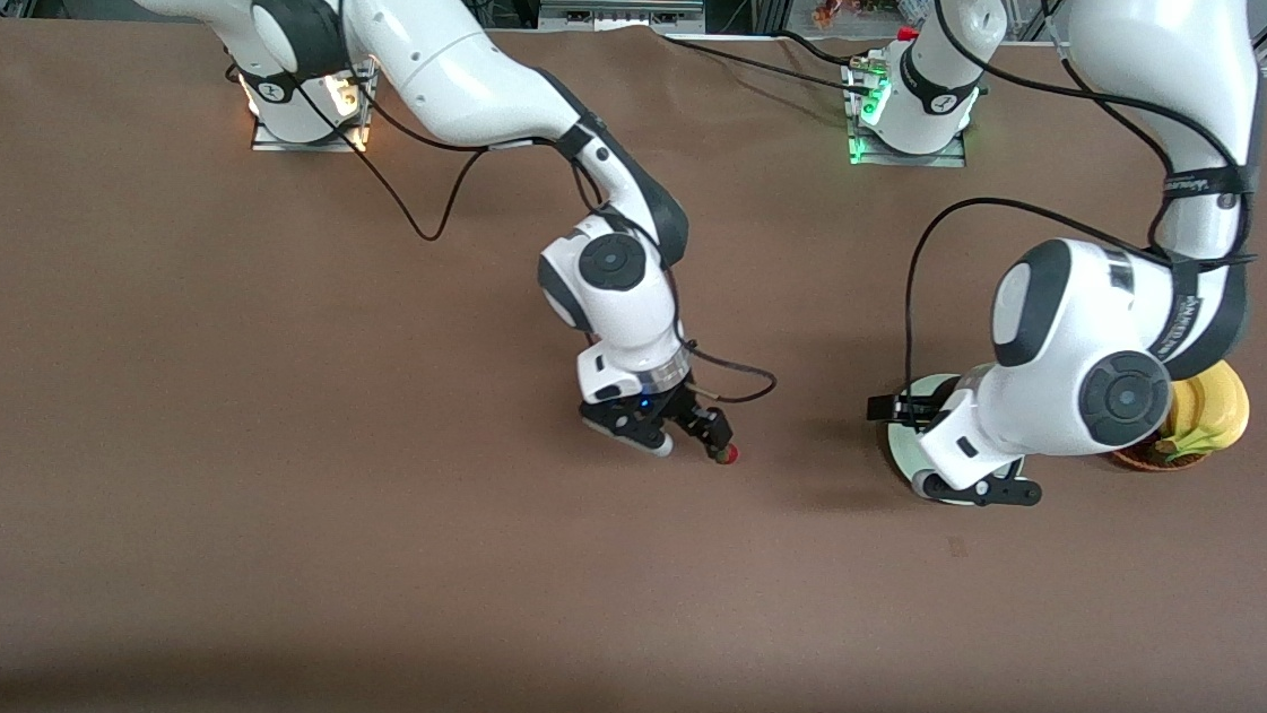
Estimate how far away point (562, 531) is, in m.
1.048
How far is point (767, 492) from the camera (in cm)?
106.5
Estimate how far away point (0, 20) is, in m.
1.345
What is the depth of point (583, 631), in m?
1.005
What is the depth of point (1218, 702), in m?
0.978
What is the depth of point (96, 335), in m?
1.148
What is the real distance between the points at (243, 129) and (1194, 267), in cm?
132.8
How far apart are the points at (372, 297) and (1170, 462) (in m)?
1.192
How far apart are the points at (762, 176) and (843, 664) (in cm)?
77.4
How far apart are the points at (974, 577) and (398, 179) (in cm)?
108.2
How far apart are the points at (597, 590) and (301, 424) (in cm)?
50.4
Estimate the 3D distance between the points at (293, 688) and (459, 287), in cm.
62.4
